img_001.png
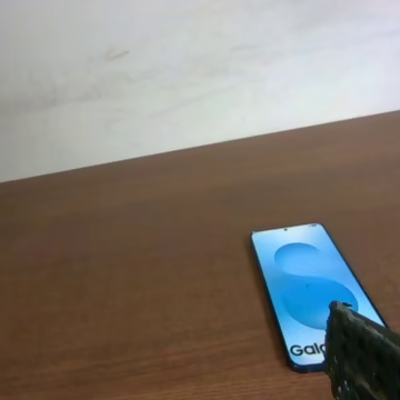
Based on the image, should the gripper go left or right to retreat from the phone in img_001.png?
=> left
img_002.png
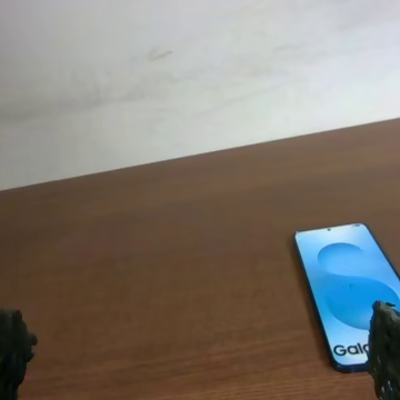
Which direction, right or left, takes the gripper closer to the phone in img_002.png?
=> right
